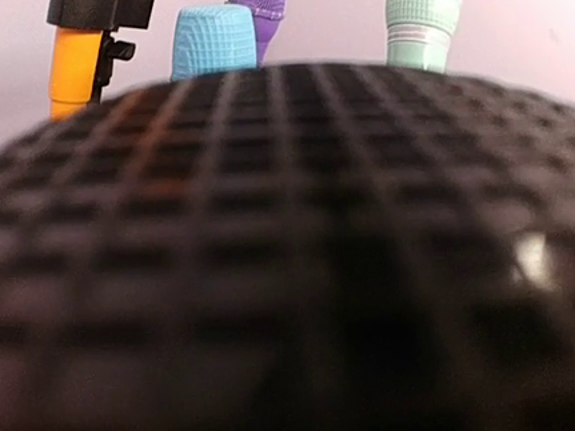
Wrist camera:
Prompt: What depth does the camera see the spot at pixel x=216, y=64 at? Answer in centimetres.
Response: 21.0

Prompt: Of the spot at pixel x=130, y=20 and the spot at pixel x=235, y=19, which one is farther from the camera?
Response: spot at pixel x=130, y=20

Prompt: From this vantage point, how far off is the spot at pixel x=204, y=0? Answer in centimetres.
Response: 68.4

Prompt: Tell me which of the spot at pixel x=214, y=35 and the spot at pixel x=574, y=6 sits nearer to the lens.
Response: spot at pixel x=214, y=35

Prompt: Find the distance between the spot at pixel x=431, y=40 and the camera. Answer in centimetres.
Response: 23.0

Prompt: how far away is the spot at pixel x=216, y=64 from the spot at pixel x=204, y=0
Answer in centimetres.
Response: 55.9

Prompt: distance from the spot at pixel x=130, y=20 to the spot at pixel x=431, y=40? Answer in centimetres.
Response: 20.6

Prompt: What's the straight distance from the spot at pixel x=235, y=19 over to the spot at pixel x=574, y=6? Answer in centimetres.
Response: 61.8

